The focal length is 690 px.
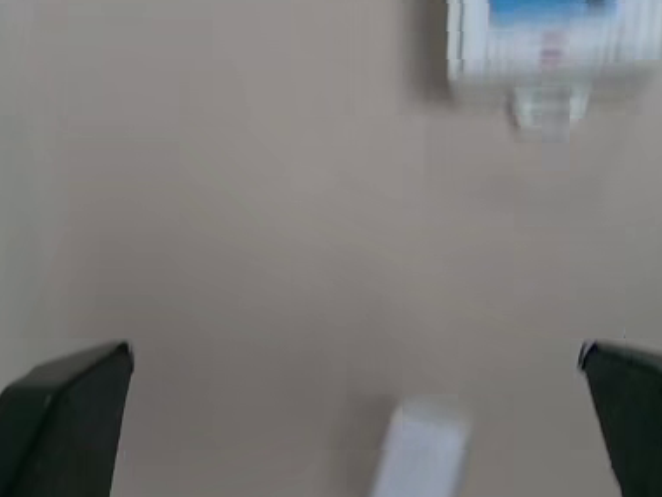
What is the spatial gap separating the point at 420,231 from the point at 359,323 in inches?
1.47

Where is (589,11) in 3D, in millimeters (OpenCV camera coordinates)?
(70, -65, 198)

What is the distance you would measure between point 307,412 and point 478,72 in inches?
4.86

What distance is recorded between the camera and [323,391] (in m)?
0.236

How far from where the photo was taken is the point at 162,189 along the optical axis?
26.0 centimetres

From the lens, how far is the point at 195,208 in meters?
0.256

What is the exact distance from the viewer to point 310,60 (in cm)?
24.9

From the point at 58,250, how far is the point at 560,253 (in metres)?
0.187

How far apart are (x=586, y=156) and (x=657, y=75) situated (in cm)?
3.1

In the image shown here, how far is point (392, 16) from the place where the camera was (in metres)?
0.242

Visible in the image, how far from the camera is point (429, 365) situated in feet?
0.744

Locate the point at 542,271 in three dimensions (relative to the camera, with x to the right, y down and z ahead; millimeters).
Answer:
(67, 8, 223)

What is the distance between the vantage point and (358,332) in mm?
236

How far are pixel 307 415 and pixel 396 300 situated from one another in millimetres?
51

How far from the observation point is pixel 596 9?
19.7cm

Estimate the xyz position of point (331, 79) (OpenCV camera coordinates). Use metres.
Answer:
(0.000, -0.059, 0.246)

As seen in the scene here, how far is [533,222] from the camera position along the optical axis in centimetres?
22.5

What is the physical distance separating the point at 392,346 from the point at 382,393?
0.016 metres
